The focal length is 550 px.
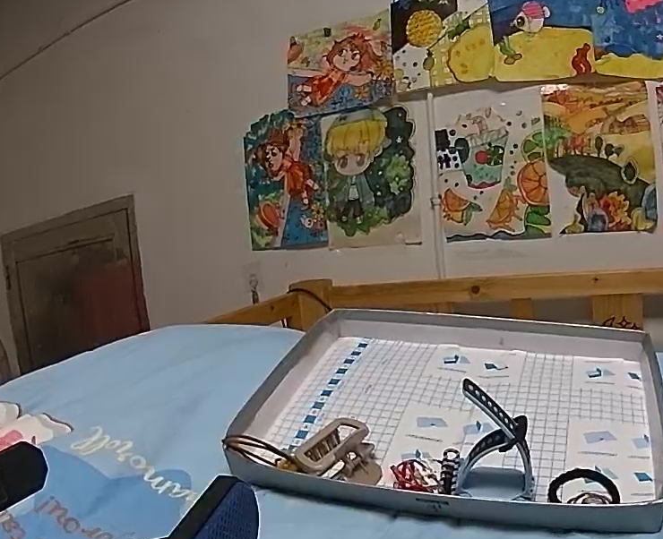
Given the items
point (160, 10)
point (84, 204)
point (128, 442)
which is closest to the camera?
point (128, 442)

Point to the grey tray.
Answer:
(651, 402)

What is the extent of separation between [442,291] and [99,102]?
1.411m

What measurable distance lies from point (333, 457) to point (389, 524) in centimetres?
6.9

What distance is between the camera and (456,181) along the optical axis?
4.327ft

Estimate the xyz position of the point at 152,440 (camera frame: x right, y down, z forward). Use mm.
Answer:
(-169, 147, 468)

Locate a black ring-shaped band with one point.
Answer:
(580, 485)

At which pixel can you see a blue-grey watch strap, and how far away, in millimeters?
[502, 436], 345 millimeters

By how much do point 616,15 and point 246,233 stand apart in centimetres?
114.6

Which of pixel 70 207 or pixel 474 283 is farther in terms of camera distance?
pixel 70 207

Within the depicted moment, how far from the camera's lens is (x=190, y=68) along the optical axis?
64.34 inches

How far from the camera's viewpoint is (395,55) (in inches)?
53.23

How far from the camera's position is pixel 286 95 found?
4.908 feet

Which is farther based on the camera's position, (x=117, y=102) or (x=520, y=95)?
(x=117, y=102)

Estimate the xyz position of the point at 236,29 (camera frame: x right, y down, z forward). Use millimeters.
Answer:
(-321, -716, 1551)

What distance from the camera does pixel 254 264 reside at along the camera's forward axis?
159.3 centimetres

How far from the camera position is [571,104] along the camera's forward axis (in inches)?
46.43

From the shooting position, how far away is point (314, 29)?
144.3 cm

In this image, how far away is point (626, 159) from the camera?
3.730ft

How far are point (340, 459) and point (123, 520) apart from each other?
181 millimetres
